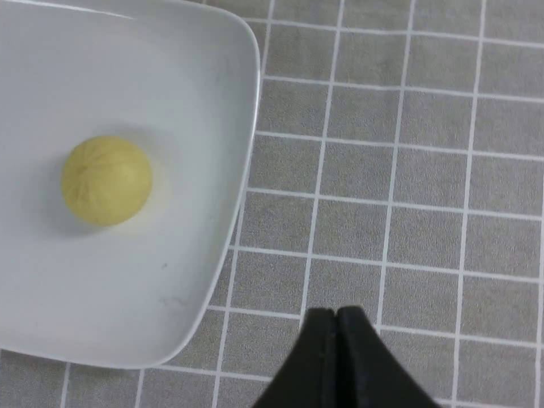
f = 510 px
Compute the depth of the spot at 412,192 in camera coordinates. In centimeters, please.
32.9 cm
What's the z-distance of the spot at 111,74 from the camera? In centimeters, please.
36.6 cm
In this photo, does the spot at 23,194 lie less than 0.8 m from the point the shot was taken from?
yes
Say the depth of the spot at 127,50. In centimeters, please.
36.6 cm
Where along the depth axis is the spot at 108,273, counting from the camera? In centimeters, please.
34.2 cm
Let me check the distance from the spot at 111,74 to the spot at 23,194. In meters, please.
0.100 m
